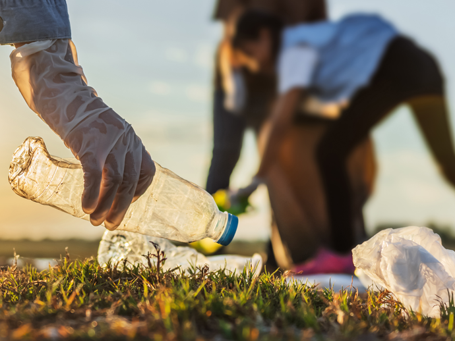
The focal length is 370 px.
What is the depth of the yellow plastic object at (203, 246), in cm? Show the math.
Opposite edges: (188, 244), (222, 245)
Actual size ≈ 29.2 cm
Apparent size = √((222 − 188)² + (245 − 244)²) = 34 px
Distance from the camera = focal length × actual size / apparent size = 370 × 29.2 / 34 = 317.8 cm
